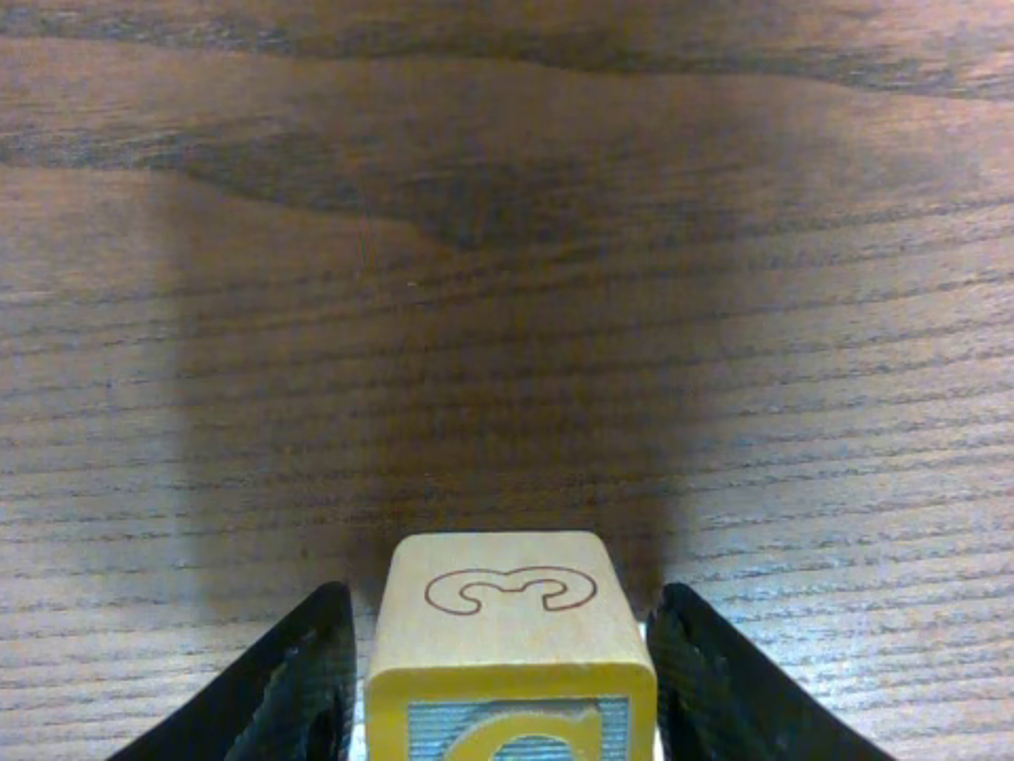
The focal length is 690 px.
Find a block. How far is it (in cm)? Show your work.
Pixel: (514, 677)
Opposite edges: (374, 646), (645, 646)
Apparent size = 645 - 374 = 271 px
True size: about 2.8 cm
Distance from the camera = focal length * true size / apparent size = 690 * 2.8 / 271 = 7.1 cm
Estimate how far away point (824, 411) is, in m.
0.094
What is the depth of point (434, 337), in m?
0.090
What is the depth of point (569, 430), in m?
0.094
